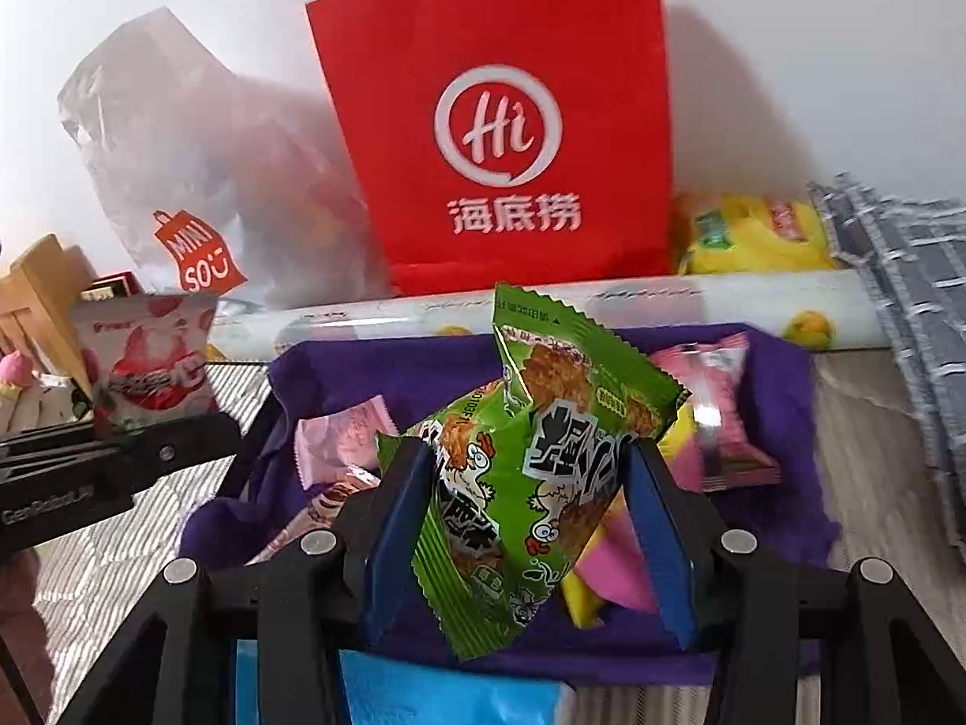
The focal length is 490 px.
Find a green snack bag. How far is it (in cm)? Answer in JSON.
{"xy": [528, 448], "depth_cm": 10.0}
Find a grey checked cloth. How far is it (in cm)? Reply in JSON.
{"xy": [936, 309], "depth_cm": 22.3}
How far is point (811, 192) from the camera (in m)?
0.379
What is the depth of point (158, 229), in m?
0.337
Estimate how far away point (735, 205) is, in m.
0.380
